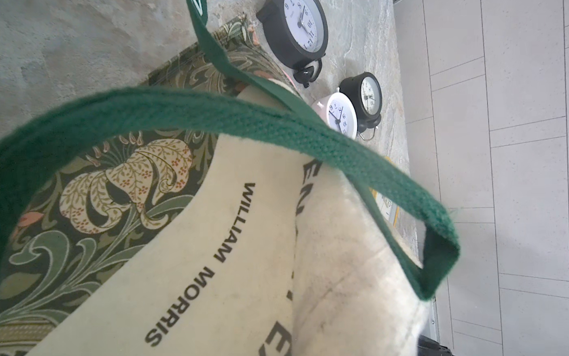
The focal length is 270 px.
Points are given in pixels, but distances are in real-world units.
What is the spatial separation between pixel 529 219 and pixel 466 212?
0.414 feet

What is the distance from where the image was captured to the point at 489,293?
24.81 inches

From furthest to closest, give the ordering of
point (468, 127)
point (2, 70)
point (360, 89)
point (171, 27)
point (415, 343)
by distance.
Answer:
point (468, 127)
point (360, 89)
point (171, 27)
point (2, 70)
point (415, 343)

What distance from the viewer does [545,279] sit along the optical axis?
544 mm

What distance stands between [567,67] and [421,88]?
0.900 ft

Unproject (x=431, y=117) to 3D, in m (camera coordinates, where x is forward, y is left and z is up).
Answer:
(0.693, -0.383, 0.143)

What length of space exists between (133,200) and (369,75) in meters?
0.478

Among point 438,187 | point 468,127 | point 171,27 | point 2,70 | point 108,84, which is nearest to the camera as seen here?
point 2,70

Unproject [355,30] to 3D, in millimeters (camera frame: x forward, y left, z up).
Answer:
(583, -152, 283)

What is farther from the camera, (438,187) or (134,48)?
(438,187)

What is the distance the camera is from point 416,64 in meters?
0.706

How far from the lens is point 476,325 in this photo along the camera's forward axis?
0.661 m

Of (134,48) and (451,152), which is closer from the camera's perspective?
(134,48)

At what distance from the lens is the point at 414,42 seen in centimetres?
70.5

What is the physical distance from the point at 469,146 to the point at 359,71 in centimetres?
32.6

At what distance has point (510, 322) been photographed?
602 millimetres

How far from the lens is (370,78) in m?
0.527

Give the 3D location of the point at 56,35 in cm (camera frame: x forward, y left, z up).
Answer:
(27.2, 20.4, 11.9)

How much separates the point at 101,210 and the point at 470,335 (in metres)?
0.891

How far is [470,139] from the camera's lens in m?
0.632

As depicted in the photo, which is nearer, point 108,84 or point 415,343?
point 415,343

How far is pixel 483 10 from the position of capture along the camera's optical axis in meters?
0.590

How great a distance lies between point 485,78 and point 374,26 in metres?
0.274
